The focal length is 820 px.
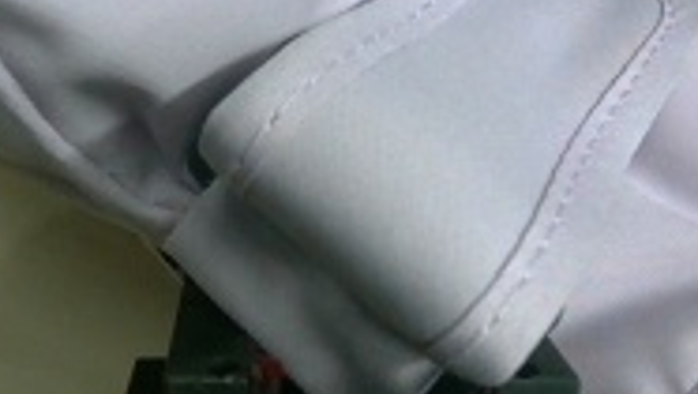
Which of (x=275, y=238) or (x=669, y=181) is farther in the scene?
(x=669, y=181)

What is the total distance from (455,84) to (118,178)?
0.036m

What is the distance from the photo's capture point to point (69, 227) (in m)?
0.153

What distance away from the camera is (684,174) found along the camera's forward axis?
13.0 centimetres

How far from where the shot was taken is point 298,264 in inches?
3.15

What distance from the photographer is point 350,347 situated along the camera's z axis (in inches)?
3.13

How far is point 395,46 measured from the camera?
0.271ft

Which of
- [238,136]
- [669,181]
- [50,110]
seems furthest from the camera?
[669,181]

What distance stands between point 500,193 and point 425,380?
1.9cm

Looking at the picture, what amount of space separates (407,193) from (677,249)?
0.050 m

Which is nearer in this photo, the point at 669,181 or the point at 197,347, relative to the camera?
the point at 197,347

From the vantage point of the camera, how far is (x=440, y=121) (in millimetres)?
79

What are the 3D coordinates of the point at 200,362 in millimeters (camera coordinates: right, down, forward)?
(-14, 16, 76)

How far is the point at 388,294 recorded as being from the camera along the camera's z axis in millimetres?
75

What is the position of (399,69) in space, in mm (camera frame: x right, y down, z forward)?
(5, -12, 81)

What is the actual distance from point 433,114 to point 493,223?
0.47 inches

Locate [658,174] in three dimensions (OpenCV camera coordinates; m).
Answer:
(0.046, -0.003, 0.130)

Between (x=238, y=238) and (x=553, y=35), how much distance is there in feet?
0.128

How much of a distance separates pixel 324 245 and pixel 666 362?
52 millimetres

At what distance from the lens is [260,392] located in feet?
0.261

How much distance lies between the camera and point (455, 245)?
0.074m

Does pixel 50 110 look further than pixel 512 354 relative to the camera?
Yes

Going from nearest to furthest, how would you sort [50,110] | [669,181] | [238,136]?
[238,136], [50,110], [669,181]
